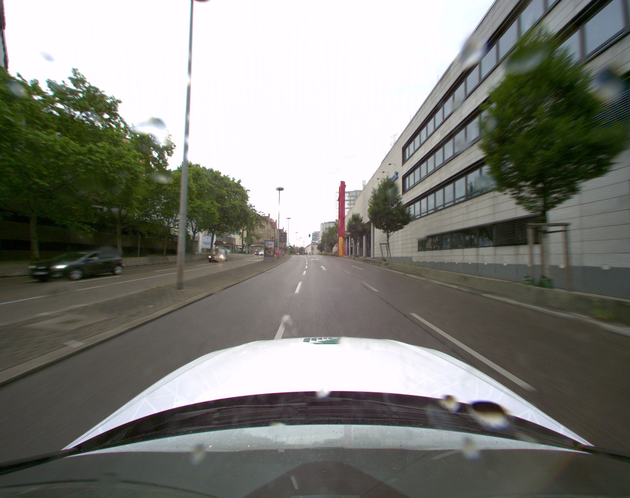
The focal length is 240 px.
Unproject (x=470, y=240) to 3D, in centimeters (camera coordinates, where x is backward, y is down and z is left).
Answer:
(-2006, -58, -1288)

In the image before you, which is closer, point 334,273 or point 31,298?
point 31,298

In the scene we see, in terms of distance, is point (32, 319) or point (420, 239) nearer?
point (32, 319)

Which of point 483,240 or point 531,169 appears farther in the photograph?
point 483,240

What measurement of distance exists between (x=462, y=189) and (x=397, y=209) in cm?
514

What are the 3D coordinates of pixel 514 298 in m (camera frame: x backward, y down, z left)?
(-6.78, 1.44, -5.61)

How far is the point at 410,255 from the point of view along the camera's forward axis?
87.2 feet

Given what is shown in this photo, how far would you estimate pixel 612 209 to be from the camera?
28.1 ft

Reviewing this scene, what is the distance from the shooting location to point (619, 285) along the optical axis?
8325mm

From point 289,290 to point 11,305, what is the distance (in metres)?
7.62

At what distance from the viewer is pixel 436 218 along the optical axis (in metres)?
21.0

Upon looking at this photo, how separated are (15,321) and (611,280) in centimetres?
1682

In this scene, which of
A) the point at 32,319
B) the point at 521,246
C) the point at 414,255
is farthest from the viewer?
the point at 414,255

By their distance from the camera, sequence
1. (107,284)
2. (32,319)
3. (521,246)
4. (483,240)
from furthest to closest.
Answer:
1. (483,240)
2. (521,246)
3. (107,284)
4. (32,319)

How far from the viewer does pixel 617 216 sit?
8.41m

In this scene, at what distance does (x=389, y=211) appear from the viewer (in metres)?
20.7

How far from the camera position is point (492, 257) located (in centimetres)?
1434

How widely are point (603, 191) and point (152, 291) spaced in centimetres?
1653

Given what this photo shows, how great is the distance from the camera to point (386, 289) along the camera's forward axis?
905 cm

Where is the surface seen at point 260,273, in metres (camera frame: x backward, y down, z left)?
(-15.57, 1.70, 3.88)

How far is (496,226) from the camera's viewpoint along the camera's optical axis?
13835mm

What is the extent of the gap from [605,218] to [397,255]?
2206cm

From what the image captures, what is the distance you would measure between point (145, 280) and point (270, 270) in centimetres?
851
